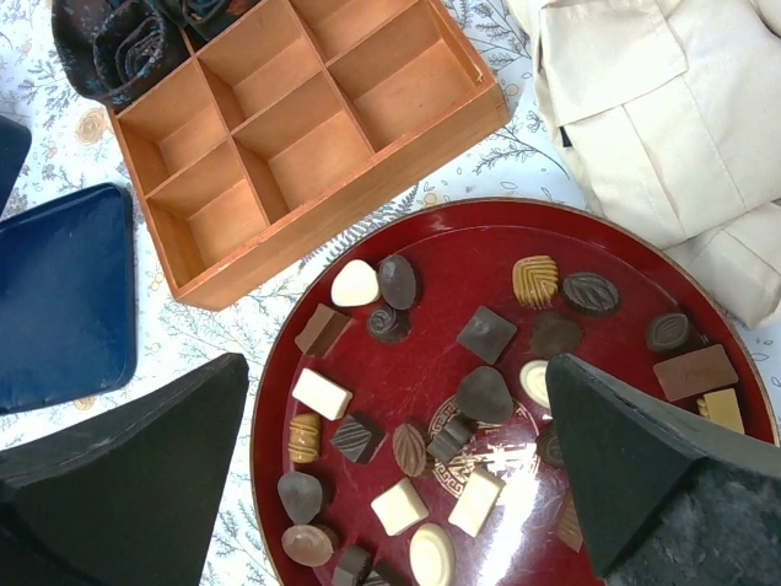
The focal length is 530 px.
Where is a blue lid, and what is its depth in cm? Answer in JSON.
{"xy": [52, 356], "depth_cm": 46.1}
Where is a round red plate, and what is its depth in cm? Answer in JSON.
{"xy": [464, 240], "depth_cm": 34.8}
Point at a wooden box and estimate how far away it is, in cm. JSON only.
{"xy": [330, 101], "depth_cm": 39.2}
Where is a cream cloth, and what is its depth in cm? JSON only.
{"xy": [714, 122], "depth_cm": 28.1}
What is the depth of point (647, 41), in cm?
29.6
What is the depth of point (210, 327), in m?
0.413
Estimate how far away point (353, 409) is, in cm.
35.3
